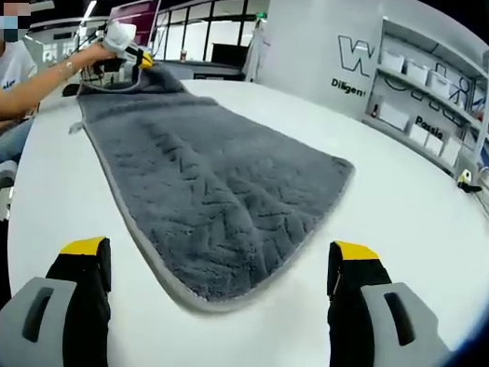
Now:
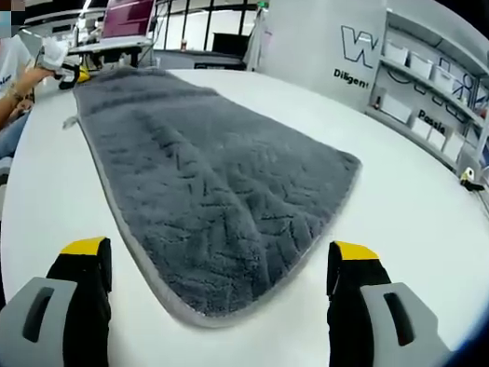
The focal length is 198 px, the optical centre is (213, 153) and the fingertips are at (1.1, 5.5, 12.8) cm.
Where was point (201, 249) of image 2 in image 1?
[202, 242]
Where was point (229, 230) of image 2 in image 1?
[228, 225]
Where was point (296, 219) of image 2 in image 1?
[290, 216]
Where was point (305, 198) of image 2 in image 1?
[299, 199]
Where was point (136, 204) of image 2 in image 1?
[142, 202]
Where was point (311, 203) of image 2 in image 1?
[305, 203]
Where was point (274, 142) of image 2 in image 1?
[270, 149]
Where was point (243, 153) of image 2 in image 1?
[241, 158]
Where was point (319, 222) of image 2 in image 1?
[312, 219]
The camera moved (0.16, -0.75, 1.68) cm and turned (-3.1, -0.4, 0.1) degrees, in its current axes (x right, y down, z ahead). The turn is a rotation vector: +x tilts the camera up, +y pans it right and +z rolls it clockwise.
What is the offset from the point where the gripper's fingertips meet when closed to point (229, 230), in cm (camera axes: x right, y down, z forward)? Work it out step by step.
Same point in image 1: (228, 225)
Lens distortion: small
With the camera's turn undone = (228, 225) rotated by (3.1, 0.4, -0.1) degrees = (229, 213)
Disparity in y = 213 − 230 = -17 px
Pixels from centre = 213 − 153 = 60 px
Depth = (focal length × move down − pixels from centre × move ahead) / disparity = (198 × (-0.75) − 60 × 1.68) / (-17) = (-148.5 − 100.8) / (-17) = -249.3 / (-17) = 14.7 cm
Right of the camera ≈ 1.2 cm
Down from the camera ≈ 6.0 cm
Offset = (right, down, depth) − fingertips = (1.2, 6.0, 14.7) − (1.1, 5.5, 12.8) = (0.1, 0.5, 1.9) cm
Between the fingers? no
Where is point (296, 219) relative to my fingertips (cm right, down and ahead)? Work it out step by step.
Same point in image 1: (290, 216)
Lens distortion: large, but it mostly cancels out here
With the camera's turn undone = (290, 216) rotated by (3.1, 0.4, -0.1) degrees = (290, 204)
Disparity in y = 204 − 219 = -15 px
Pixels from centre = 204 − 153 = 51 px
Depth = (focal length × move down − pixels from centre × move ahead) / disparity = (198 × (-0.75) − 51 × 1.68) / (-15) = (-148.5 − 85.68) / (-15) = -234.18 / (-15) = 15.6 cm
Right of the camera ≈ 7.3 cm
Down from the camera ≈ 5.8 cm
Offset = (right, down, depth) − fingertips = (7.3, 5.8, 15.6) − (1.1, 5.5, 12.8) = (6.2, 0.3, 2.8) cm
Between the fingers? no
